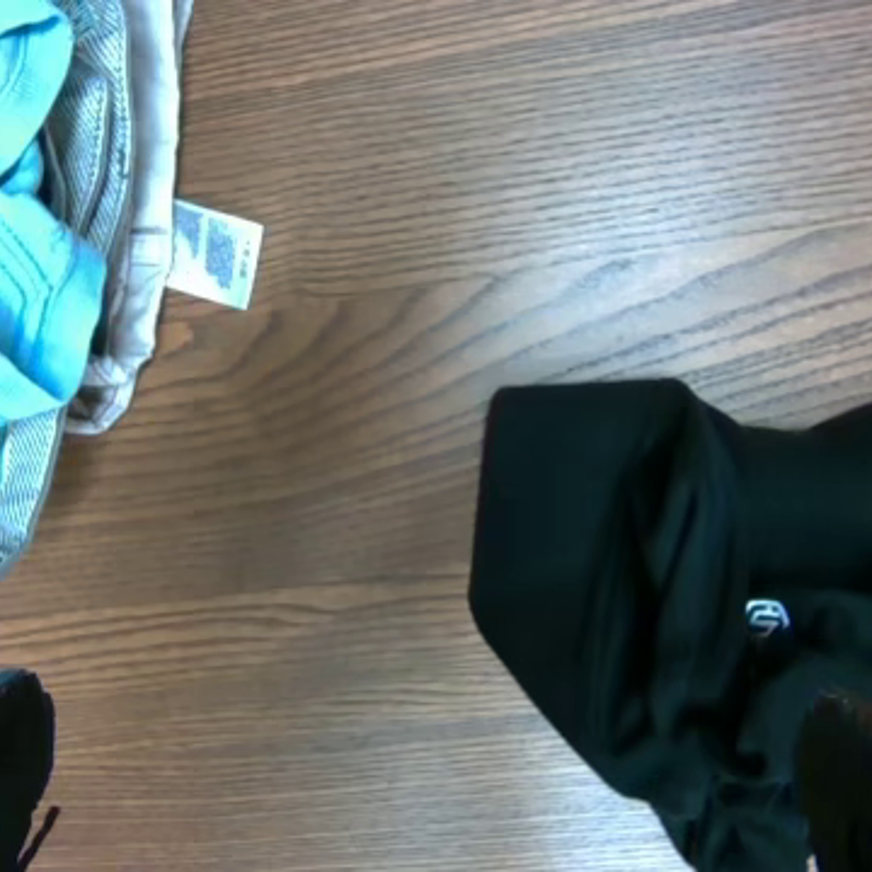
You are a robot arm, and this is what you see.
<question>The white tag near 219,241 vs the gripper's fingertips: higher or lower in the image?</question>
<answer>higher</answer>
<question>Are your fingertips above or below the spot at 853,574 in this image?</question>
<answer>below</answer>
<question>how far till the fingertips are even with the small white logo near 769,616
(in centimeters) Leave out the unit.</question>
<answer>14.4</answer>
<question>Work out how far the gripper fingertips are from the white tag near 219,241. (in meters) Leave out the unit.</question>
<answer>0.273</answer>
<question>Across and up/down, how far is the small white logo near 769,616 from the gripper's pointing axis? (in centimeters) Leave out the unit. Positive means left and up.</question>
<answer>-11.7, -10.1</answer>
